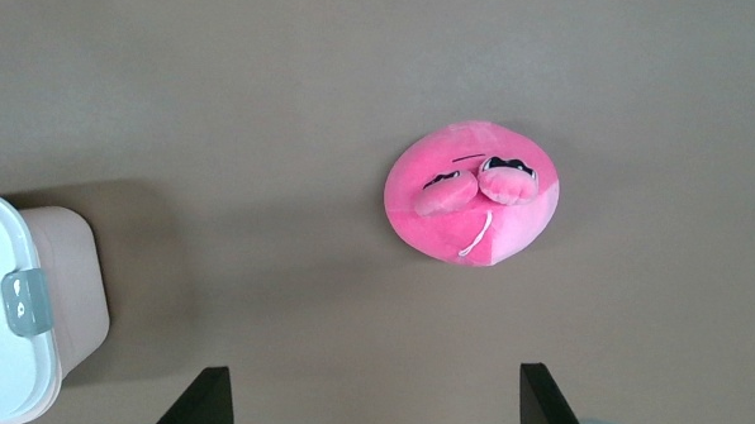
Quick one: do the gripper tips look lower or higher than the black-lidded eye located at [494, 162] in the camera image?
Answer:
lower
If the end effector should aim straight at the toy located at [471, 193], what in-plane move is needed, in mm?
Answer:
70 millimeters right, 30 millimeters up
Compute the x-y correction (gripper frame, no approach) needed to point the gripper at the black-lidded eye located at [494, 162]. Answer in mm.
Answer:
93 millimeters right, 56 millimeters up
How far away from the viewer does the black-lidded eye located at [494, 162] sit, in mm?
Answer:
about 451 millimeters
